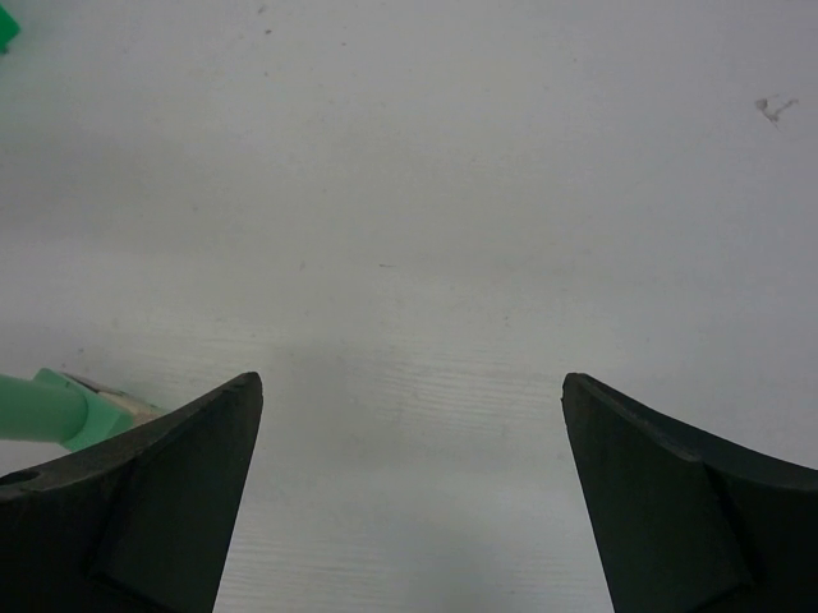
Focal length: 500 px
**Question:** In order to align with the green cylinder near <38, 411>, should the arm translate left or right?
**Answer:** left

**Question:** Would the gripper still be short of the green cylinder near <38, 411> after advancing 20 mm in the direction it points? Reply YES or NO.
**Answer:** YES

